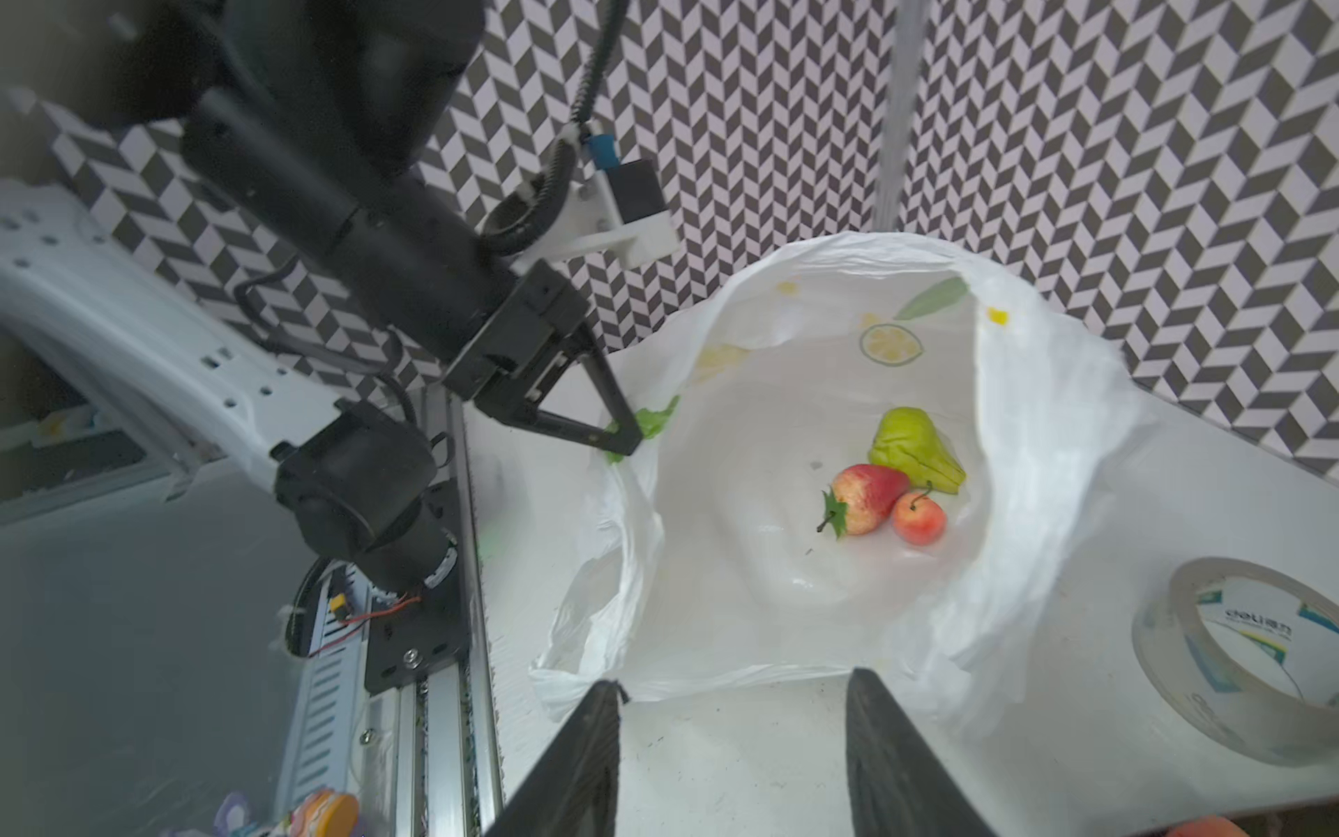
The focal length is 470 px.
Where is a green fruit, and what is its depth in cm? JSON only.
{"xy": [915, 448], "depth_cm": 40.8}
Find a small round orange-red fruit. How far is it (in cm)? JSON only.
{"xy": [918, 517], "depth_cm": 37.8}
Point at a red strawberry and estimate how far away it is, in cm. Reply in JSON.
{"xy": [865, 501], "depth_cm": 37.6}
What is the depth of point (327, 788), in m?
0.299
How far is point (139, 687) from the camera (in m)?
0.358
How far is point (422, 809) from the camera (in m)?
0.291
